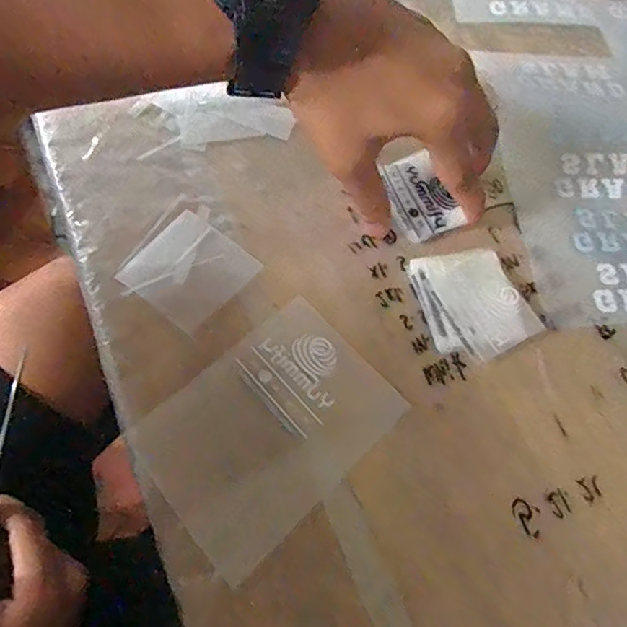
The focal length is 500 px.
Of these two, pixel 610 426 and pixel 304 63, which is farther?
pixel 610 426

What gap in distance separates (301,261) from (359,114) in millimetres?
88

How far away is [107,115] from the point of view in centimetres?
30.6

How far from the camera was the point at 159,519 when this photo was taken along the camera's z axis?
0.730 feet

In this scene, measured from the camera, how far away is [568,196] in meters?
0.336

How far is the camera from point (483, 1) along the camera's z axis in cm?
40.7

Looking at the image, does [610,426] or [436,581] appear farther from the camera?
[610,426]

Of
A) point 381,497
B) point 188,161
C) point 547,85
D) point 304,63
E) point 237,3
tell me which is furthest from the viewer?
point 547,85

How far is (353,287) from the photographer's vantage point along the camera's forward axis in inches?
11.37

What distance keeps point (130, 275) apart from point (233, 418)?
94 millimetres

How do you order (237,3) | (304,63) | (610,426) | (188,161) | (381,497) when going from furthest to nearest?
1. (188,161)
2. (610,426)
3. (381,497)
4. (304,63)
5. (237,3)

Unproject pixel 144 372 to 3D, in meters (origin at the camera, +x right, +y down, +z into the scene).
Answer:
(-0.084, 0.029, 0.246)

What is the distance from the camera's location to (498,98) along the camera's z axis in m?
0.354

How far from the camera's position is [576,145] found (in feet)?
1.150

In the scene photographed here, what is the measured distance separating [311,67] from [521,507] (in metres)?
0.231

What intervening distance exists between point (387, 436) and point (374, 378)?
3.0 cm

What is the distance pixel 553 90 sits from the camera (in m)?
0.369

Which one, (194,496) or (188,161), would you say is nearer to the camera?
(194,496)

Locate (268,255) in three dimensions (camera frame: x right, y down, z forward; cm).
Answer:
(-2.6, -3.3, 28.7)

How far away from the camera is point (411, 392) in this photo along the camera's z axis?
0.266m

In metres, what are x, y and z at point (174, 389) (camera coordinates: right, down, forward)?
(-0.069, 0.038, 0.244)

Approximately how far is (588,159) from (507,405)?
19.1 centimetres

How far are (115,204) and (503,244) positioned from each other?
23.5 centimetres
